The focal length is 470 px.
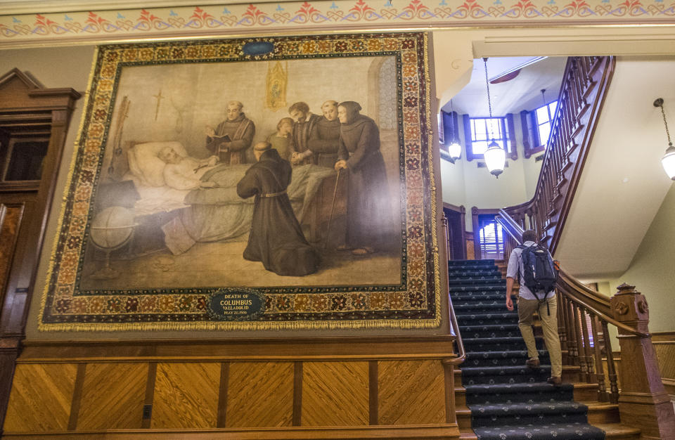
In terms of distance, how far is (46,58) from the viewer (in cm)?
535

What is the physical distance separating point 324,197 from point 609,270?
6216mm

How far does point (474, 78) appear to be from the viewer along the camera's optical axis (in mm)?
10938

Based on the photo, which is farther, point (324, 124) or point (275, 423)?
point (324, 124)

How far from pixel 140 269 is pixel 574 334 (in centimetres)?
449

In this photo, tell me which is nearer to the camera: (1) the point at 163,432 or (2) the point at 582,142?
(1) the point at 163,432

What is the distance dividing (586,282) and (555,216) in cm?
235

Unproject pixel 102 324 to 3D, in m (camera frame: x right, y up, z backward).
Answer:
(-2.17, -0.96, -4.37)

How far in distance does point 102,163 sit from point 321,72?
247 cm

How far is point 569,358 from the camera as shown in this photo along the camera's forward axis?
16.6ft

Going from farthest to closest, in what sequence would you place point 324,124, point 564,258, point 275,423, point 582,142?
point 564,258 → point 582,142 → point 324,124 → point 275,423

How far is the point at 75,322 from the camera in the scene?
4.39 meters

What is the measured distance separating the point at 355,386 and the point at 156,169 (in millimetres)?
2914

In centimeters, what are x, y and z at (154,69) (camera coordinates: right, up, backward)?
(-202, 166, -524)

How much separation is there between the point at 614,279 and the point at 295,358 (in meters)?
7.02

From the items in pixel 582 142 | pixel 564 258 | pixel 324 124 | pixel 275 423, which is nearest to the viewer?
pixel 275 423

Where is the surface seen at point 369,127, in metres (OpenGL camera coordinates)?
(0.32, 0.93, -4.76)

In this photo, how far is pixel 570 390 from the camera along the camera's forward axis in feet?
15.1

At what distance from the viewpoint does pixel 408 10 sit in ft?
16.9

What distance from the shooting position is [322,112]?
488cm

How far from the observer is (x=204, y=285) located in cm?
444

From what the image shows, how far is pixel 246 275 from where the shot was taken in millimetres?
4445

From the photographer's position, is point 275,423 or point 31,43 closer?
point 275,423
